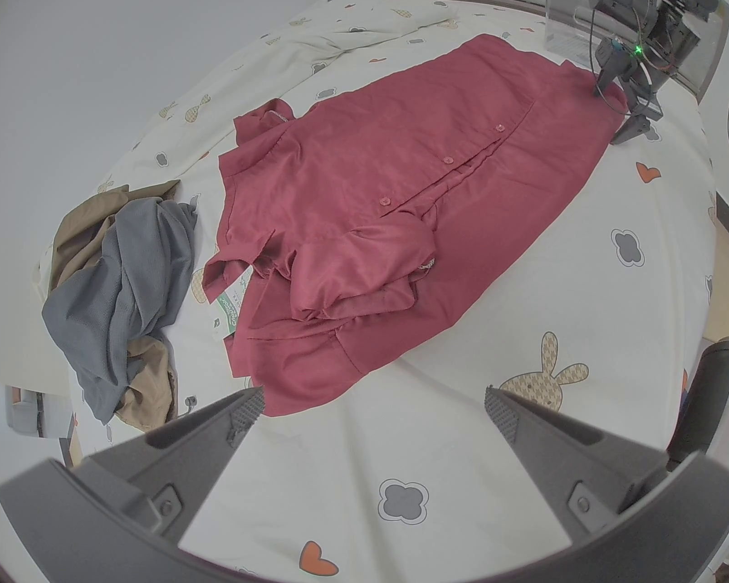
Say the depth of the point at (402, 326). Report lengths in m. It's 0.19 meters away.
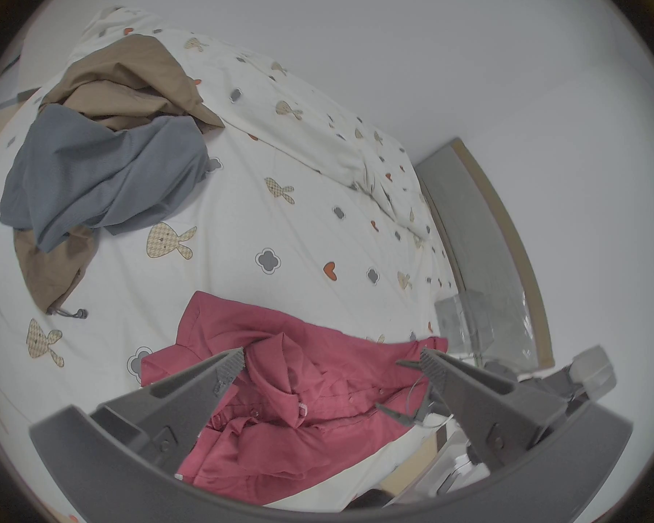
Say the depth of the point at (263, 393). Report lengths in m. It's 0.21 meters away.
